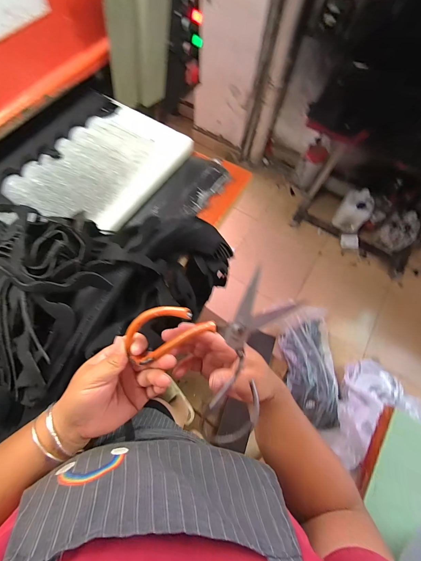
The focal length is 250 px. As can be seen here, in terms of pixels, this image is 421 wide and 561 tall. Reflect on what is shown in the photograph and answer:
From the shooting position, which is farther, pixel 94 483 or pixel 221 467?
pixel 221 467

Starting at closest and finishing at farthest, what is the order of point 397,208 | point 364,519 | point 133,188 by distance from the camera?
1. point 364,519
2. point 133,188
3. point 397,208

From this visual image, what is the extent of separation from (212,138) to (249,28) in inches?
28.58

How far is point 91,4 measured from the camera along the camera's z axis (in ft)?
1.958

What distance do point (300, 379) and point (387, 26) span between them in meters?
1.643

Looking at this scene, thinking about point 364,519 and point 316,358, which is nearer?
point 364,519

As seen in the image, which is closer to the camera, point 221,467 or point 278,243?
point 221,467

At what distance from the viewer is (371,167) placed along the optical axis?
1.543m

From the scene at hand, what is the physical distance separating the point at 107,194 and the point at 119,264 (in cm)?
26.6

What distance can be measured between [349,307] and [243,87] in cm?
157.7

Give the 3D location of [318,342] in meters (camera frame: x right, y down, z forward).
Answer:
(0.607, 0.350, 1.434)

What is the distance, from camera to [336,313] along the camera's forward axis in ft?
5.835

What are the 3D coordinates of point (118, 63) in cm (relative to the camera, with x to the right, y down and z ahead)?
(-24.7, -58.4, 68.7)

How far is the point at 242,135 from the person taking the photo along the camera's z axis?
1867mm

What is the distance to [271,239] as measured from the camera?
74.02 inches

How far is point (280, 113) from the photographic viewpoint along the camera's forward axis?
178.0 centimetres

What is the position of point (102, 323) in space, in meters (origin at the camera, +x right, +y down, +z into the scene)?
(-0.173, 0.070, 0.401)

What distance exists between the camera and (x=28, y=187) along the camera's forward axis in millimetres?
600

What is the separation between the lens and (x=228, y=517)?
215 mm

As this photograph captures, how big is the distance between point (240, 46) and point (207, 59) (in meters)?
0.233

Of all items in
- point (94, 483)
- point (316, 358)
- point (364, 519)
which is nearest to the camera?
point (94, 483)

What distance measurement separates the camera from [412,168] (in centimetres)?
151.6

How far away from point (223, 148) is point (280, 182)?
0.539 meters
